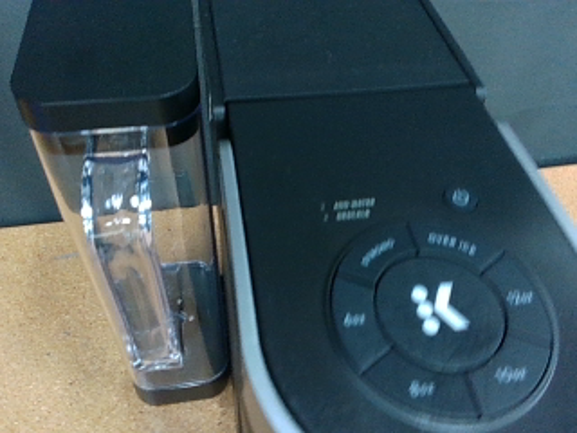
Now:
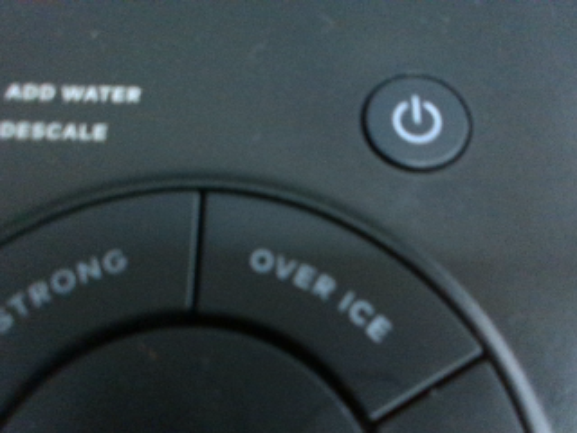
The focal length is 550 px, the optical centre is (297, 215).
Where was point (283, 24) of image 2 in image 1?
[409, 176]
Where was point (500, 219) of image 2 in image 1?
[494, 220]
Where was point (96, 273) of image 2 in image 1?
[387, 247]
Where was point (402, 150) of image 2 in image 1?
[459, 206]
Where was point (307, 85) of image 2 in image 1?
[423, 191]
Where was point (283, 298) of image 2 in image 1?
[441, 246]
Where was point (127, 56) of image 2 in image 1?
[365, 190]
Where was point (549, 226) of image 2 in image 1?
[509, 221]
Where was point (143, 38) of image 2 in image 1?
[368, 185]
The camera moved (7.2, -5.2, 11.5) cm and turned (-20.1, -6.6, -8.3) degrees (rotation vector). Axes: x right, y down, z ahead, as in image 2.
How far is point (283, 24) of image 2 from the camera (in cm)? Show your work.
In image 1: (409, 176)
Lens distortion: small
Corrected for the turn = (409, 176) rotated by (20.1, 6.6, 8.3) degrees = (511, -11)
Parallax in x = 511 − 283 = 228 px
Pixels from centre = 511 − 297 = 214 px
Depth = (focal length × move right − pixels from centre × move ahead) ÷ parallax = (550 × 7.2 − 214 × 11.5) ÷ 228 = (3960 − 2461) ÷ 228 = 1499 ÷ 228 = 6.6 cm
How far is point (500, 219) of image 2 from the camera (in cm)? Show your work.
In image 1: (494, 220)
Lens distortion: small
Corrected for the turn = (494, 220) rotated by (20.1, 6.6, 8.3) degrees = (594, 52)
Parallax in y = 52 − 219 = -167 px
Pixels from centre = 52 − 215 = -163 px
Depth = (focal length × move down − pixels from centre × move ahead) ÷ parallax = (550 × (-5.2) − (-163) × 11.5) ÷ (-167) = (-2860 − (-1874.5)) ÷ (-167) = -985.5 ÷ (-167) = 5.9 cm
